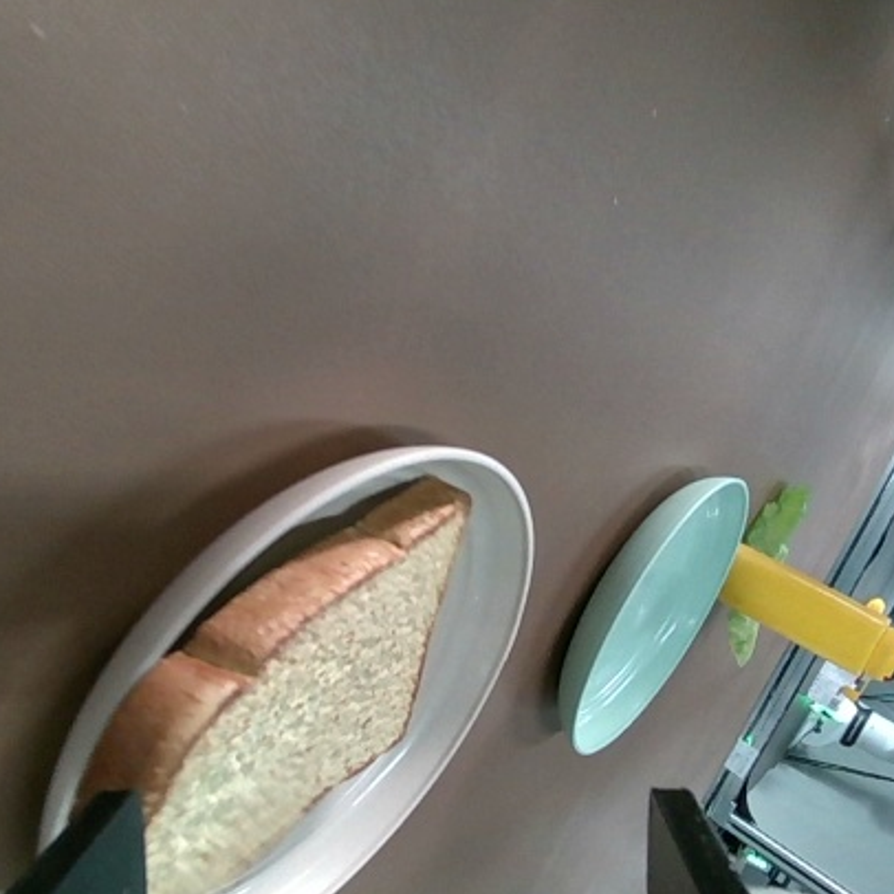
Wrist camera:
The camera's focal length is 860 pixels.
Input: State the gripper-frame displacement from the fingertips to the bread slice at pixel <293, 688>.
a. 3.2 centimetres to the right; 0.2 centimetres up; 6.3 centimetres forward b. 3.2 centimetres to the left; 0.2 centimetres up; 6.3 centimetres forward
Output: b. 3.2 centimetres to the left; 0.2 centimetres up; 6.3 centimetres forward
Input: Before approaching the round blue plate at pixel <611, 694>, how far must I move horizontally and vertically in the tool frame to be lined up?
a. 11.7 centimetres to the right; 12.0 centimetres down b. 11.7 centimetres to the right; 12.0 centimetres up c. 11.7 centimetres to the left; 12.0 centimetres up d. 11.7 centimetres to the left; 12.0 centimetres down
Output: a. 11.7 centimetres to the right; 12.0 centimetres down
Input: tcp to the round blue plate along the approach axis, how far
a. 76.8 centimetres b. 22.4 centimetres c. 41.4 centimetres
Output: c. 41.4 centimetres
